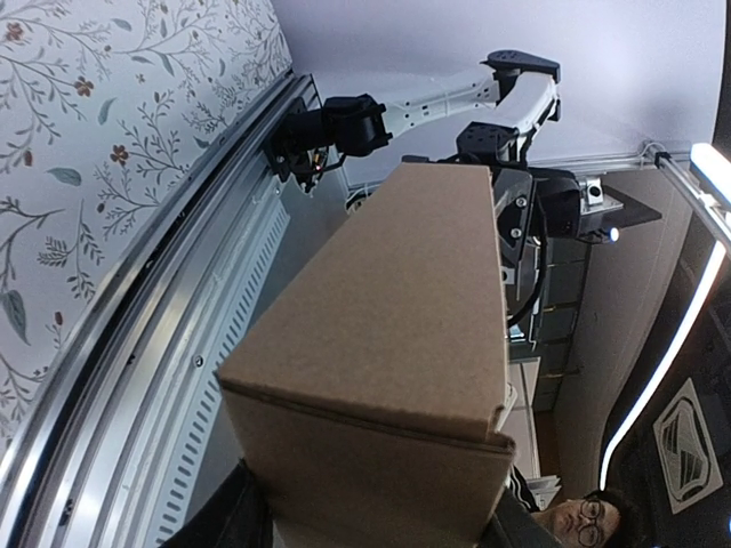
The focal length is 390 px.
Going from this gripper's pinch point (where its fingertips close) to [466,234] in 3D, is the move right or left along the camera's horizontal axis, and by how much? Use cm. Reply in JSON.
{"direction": "right", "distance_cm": 2.9}

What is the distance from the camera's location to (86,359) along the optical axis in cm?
21.4

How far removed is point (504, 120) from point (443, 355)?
1.323 ft

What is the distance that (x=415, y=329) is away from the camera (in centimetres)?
7.0

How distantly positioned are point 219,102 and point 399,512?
0.451 m

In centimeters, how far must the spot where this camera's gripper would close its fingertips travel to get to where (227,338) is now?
31.4

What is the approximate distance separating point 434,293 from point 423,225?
0.039 metres

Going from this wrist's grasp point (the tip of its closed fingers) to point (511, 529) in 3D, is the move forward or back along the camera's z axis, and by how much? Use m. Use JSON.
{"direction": "back", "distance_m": 0.038}

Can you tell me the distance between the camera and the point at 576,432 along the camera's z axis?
4638mm

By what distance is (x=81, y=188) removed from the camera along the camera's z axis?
0.221 m

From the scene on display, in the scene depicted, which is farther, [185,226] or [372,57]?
[372,57]

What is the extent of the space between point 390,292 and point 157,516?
0.958 ft

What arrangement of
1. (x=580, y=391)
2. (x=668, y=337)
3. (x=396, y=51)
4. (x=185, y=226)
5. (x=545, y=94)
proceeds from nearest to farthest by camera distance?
(x=185, y=226), (x=545, y=94), (x=396, y=51), (x=668, y=337), (x=580, y=391)

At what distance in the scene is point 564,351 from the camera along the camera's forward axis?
504.5 cm

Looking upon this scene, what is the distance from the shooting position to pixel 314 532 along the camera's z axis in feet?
0.249

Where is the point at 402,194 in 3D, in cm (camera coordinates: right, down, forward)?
(1.5, -2.7, 13.9)

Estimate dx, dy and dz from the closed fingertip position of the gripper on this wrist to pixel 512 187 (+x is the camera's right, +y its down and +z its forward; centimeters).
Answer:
(9.4, -10.3, 13.7)

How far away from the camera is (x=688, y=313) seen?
2211 mm

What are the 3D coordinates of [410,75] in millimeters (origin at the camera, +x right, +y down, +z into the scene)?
(93, -368, 682)

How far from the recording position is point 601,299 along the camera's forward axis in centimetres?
383.7

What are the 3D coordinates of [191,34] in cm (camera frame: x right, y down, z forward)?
(-18.8, -25.7, 34.9)

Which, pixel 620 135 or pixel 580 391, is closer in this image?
pixel 620 135

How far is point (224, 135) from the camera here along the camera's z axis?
0.411 metres

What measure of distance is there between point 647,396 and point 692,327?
3.263 ft

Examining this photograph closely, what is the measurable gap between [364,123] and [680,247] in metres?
3.129

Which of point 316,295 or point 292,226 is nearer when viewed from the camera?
point 316,295

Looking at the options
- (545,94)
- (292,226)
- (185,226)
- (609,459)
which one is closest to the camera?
(185,226)
